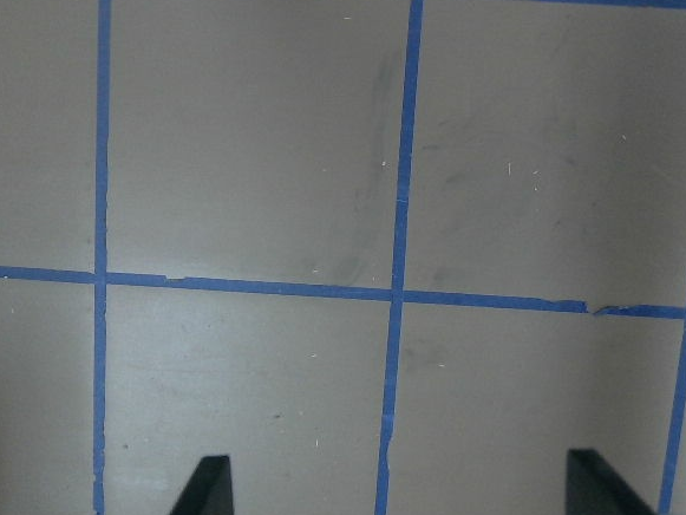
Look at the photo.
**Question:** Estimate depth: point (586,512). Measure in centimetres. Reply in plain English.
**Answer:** The depth of point (586,512) is 13.0 cm.

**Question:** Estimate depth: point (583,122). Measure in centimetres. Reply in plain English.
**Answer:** The depth of point (583,122) is 42.4 cm.

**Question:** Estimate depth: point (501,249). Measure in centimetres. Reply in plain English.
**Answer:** The depth of point (501,249) is 43.7 cm.

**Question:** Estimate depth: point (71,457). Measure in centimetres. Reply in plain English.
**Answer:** The depth of point (71,457) is 47.2 cm.

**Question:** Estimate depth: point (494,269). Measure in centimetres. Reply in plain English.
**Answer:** The depth of point (494,269) is 43.9 cm.

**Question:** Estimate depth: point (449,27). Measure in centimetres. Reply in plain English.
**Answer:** The depth of point (449,27) is 42.2 cm.

